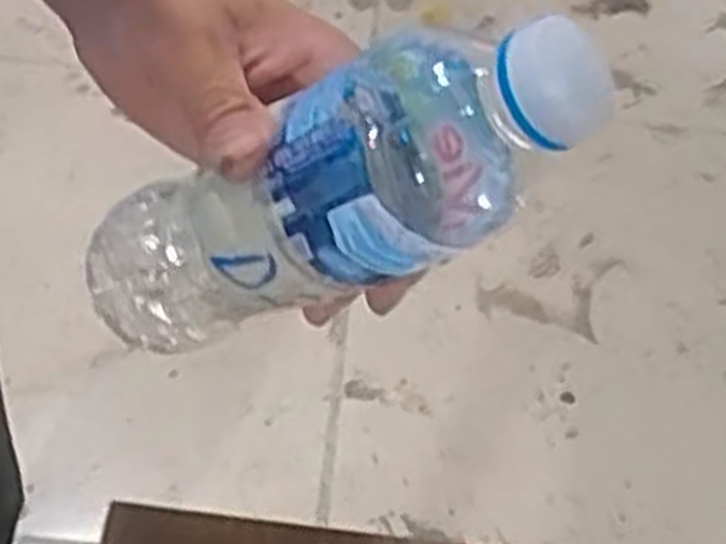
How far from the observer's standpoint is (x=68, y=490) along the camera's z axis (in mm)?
1402

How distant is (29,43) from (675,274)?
3.752 ft

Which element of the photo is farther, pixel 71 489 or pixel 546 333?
pixel 546 333

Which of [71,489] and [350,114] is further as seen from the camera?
[71,489]

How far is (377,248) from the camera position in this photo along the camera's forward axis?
0.299 m

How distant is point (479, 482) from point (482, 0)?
957 millimetres

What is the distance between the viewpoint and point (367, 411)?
148.8 cm

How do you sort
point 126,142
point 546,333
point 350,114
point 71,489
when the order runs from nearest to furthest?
1. point 350,114
2. point 71,489
3. point 546,333
4. point 126,142

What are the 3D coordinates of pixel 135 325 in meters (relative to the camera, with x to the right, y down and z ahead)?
(-0.084, 0.019, 0.406)

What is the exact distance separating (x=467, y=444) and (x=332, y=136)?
121.3 centimetres

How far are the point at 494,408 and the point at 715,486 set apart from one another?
300 mm

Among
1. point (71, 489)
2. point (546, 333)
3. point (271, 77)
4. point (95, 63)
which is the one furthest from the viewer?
point (546, 333)

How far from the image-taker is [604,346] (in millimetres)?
1578

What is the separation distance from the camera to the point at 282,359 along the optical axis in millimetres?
1530

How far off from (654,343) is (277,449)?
21.89 inches

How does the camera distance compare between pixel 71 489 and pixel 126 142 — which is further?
pixel 126 142

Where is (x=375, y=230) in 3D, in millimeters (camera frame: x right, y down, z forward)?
(3, -11, 294)

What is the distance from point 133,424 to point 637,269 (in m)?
0.764

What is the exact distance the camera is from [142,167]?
176.0 centimetres

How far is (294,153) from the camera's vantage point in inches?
12.09

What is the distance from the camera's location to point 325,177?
11.84 inches

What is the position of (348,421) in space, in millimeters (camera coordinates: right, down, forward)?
(-20, 197, 1480)

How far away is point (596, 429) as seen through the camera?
4.929 feet
